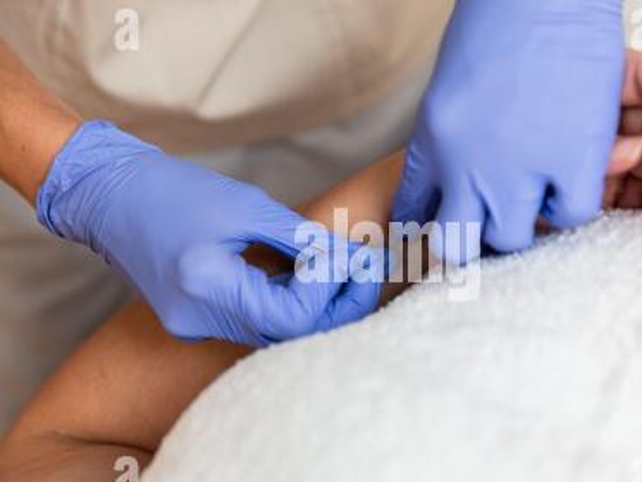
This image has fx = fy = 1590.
the blue latex glove at pixel <193, 241> distance from lens = 75 centimeters
